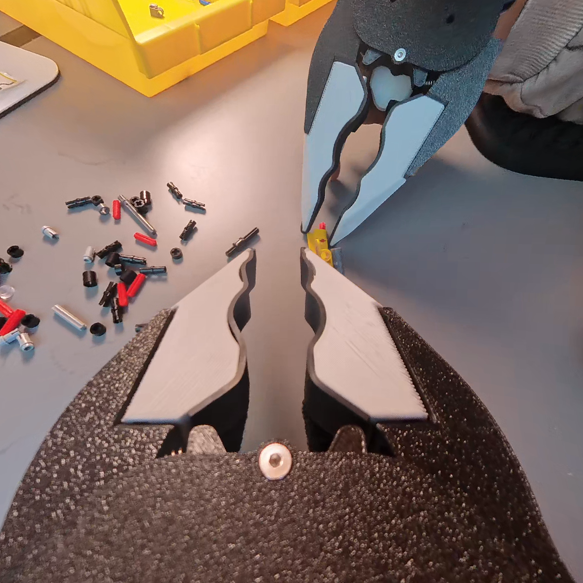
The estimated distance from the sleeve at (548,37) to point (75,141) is 36 cm.
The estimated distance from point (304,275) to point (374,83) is 14 cm.
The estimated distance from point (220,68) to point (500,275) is 34 cm.
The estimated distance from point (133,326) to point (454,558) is 17 cm.
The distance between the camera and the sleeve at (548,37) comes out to 18 cm.
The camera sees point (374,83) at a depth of 18 cm.
